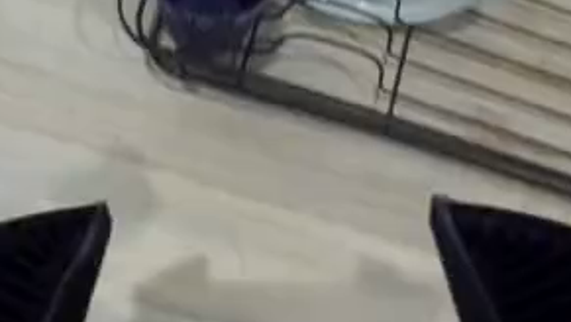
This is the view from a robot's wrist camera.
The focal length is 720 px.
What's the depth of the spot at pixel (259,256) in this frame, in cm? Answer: Roughly 49.5 centimeters.
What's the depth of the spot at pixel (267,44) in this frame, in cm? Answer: Roughly 51.9 centimeters.
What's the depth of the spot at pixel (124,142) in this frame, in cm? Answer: Roughly 49.0 centimeters.
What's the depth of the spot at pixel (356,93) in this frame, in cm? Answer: Roughly 52.5 centimeters.
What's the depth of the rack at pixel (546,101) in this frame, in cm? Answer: Roughly 55.1 centimeters.
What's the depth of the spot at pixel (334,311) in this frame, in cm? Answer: Roughly 49.9 centimeters.
